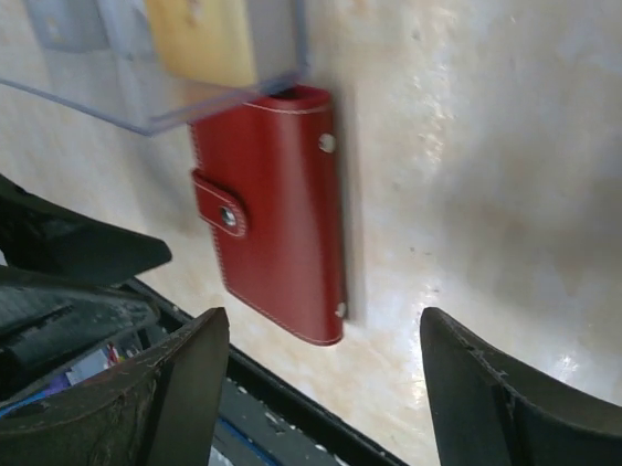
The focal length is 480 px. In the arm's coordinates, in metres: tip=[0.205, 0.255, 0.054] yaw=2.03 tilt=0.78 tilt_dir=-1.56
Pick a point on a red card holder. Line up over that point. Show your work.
Red card holder: pixel (266, 181)
Spot straight below the gripper: (402, 262)
Gap right in the image: about -0.049 m
Gap up in the image: about 0.024 m
Image right, in the arm's axes = (cos(yaw), sin(yaw)) = (cos(2.03), sin(2.03)) = (-0.443, 0.896)
Image up, in the arm's axes = (-sin(yaw), cos(yaw)) = (-0.896, -0.443)
Move = gap right * image right + gap up * image up = -0.049 * (-0.443, 0.896) + 0.024 * (-0.896, -0.443) = (0.000, -0.055) m
New position = tip + move = (0.205, 0.255) + (0.000, -0.055) = (0.205, 0.200) m
Distance to move = sqrt(0.000^2 + (-0.055)^2) = 0.055 m
Lined up before moving (within 0.02 m)? 0.055 >= 0.02, so no
